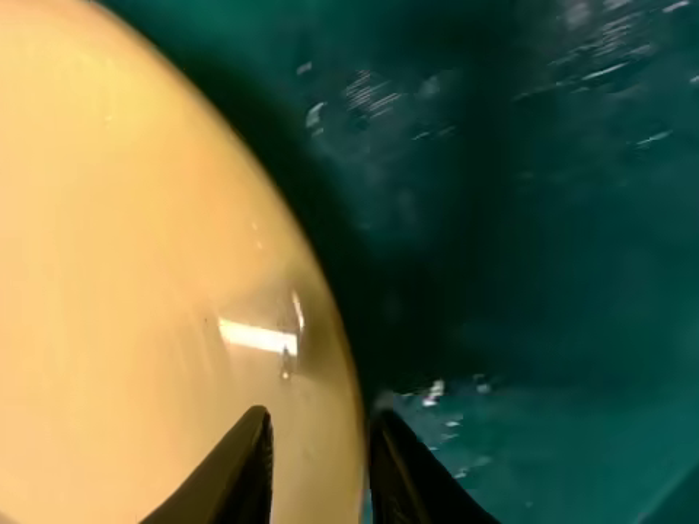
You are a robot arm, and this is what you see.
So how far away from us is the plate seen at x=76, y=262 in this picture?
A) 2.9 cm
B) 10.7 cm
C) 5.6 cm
B
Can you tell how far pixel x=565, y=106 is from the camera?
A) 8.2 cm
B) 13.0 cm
A
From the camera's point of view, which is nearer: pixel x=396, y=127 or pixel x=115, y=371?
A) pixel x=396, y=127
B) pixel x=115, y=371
A
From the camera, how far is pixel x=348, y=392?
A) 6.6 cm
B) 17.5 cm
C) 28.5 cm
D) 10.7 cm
D
